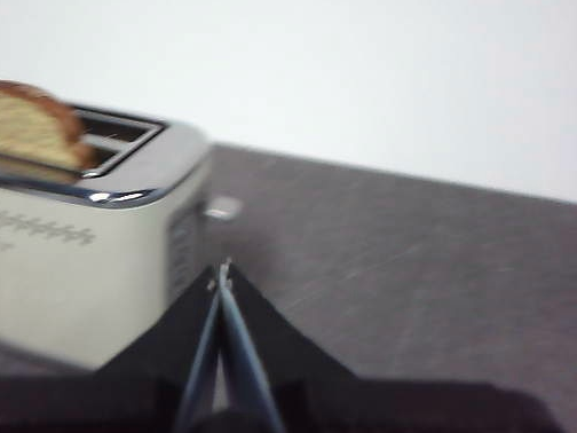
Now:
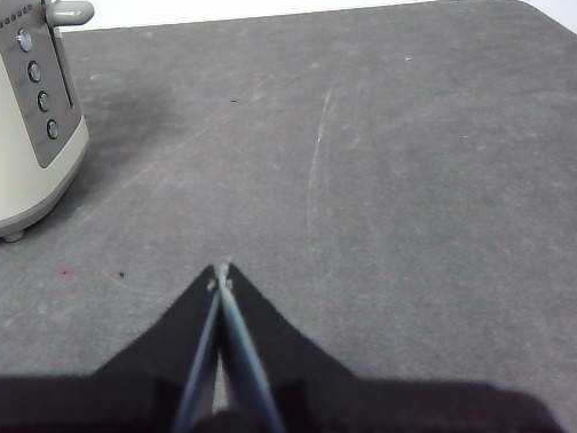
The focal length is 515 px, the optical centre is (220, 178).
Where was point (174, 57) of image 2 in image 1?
[287, 200]
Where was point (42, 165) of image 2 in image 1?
hidden
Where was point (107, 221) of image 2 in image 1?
hidden
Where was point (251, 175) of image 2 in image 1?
hidden
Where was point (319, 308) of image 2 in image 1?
out of view
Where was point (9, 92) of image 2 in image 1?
[162, 275]
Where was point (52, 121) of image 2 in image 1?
hidden
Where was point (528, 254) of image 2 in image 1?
out of view
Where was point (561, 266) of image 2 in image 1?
out of view
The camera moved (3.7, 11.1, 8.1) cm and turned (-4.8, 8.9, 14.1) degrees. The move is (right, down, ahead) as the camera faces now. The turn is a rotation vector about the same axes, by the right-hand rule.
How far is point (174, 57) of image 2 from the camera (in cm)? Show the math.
In image 1: (287, 200)
Lens distortion: small
With the camera's turn undone = (287, 200) rotated by (4.8, -8.9, -14.1) degrees = (205, 150)
Shift in y = 150 - 57 = 93 px
Pixels from centre = 150 - 178 = -28 px
Depth = (focal length × move down - pixels from centre × move ahead) / shift = (515 × 11.1 - (-28) × 8.1) / 93 = (5716.5 - (-226.8)) / 93 = 5943.3 / 93 = 63.9 cm
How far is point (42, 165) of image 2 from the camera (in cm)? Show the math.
In image 1: hidden, so can't triangulate
Estimated depth ≈ 34.7 cm
